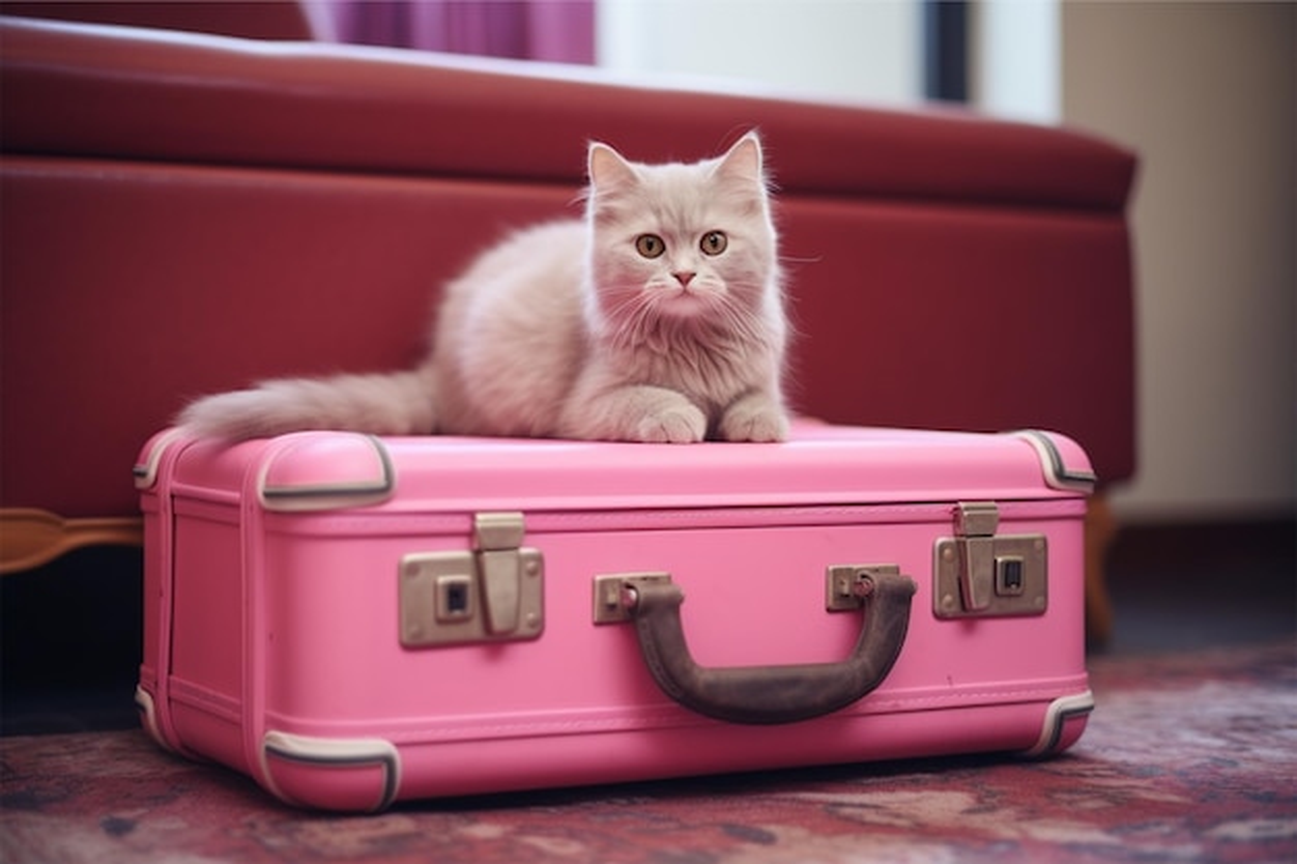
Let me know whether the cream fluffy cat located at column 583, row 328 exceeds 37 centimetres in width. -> no
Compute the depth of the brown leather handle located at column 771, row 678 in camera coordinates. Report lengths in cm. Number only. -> 122.7
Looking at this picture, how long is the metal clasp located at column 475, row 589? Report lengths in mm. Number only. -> 83
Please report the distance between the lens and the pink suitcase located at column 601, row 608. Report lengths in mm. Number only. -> 1220
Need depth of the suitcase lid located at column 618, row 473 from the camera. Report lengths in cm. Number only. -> 122.9
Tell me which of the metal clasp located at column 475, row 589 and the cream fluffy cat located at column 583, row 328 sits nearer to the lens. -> metal clasp
